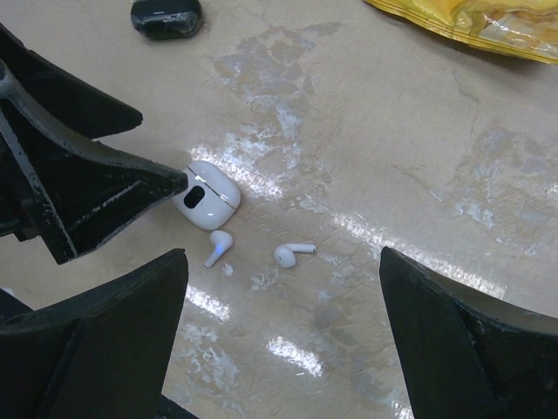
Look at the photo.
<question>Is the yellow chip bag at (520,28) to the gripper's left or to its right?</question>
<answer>Right, no doubt.</answer>
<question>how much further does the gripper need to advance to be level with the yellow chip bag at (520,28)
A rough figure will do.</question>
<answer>16 cm more.</answer>
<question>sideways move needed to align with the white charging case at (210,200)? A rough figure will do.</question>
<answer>It's 6 cm left.</answer>
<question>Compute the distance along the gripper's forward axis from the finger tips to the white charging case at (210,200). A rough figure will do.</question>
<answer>Something like 9 cm.</answer>
